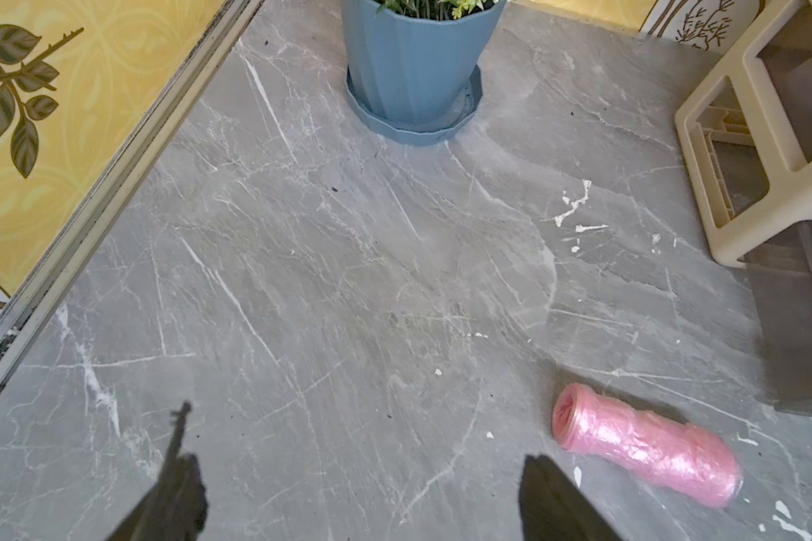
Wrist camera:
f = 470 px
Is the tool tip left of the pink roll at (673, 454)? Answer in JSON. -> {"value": true}
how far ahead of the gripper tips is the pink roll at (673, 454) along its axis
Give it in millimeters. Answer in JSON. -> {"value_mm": 134}
